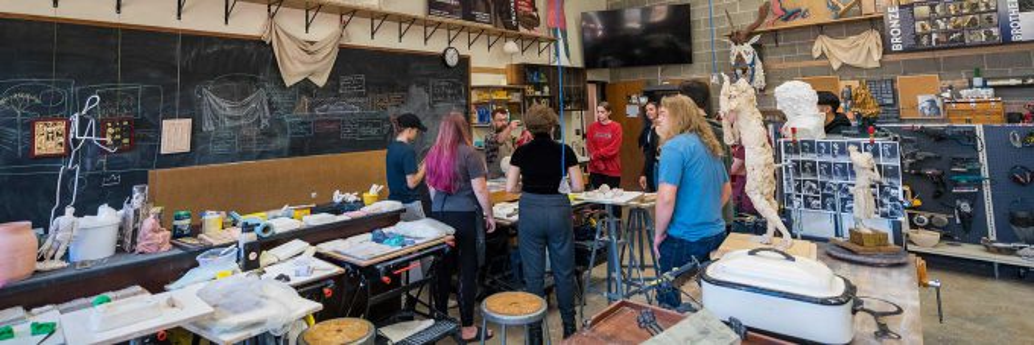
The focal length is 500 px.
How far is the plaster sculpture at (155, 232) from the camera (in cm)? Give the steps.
Edges: (153, 207), (153, 253)
Actual span ≈ 20.5 cm
Span in pixels = 253 − 207 = 46 px
Distance = focal length × actual span ÷ span in pixels = 500 × 20.5 ÷ 46 = 222.8 cm
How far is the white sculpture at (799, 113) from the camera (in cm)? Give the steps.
Edges: (798, 80), (798, 139)
Actual span ≈ 28.6 cm
Span in pixels = 139 − 80 = 59 px
Distance = focal length × actual span ÷ span in pixels = 500 × 28.6 ÷ 59 = 242.4 cm
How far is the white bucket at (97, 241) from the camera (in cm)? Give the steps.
Edges: (69, 244), (116, 244)
Actual span ≈ 19.4 cm
Span in pixels = 116 − 69 = 47 px
Distance = focal length × actual span ÷ span in pixels = 500 × 19.4 ÷ 47 = 206.4 cm
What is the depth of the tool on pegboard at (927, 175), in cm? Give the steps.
Edges: (905, 182), (947, 182)
Actual span ≈ 34.4 cm
Span in pixels = 947 − 905 = 42 px
Distance = focal length × actual span ÷ span in pixels = 500 × 34.4 ÷ 42 = 409.5 cm
